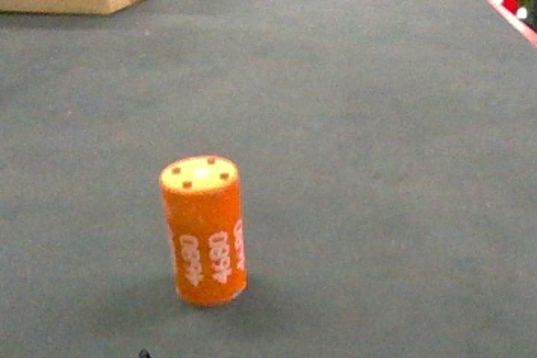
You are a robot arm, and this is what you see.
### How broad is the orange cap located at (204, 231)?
Roughly 4.2 cm.

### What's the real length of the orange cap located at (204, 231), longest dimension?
Roughly 9.2 cm.

